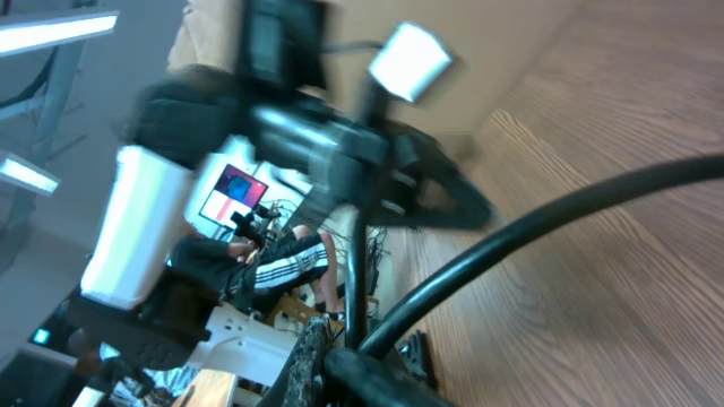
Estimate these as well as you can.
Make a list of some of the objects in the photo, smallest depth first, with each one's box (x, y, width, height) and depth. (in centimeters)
1. fluorescent ceiling light: [0, 10, 118, 47], 242.1 cm
2. fluorescent ceiling light: [0, 154, 60, 42], 378.2 cm

